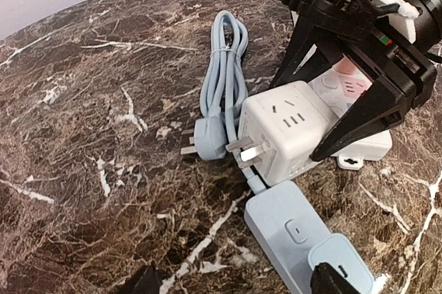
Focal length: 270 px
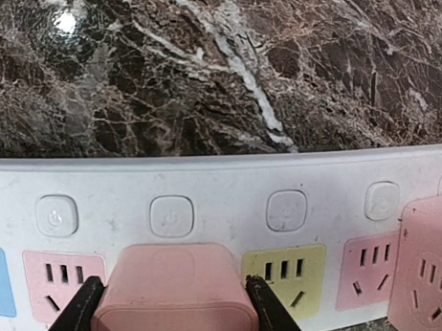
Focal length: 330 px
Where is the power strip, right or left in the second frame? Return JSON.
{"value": "left"}
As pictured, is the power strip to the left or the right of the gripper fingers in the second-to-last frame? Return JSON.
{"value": "right"}
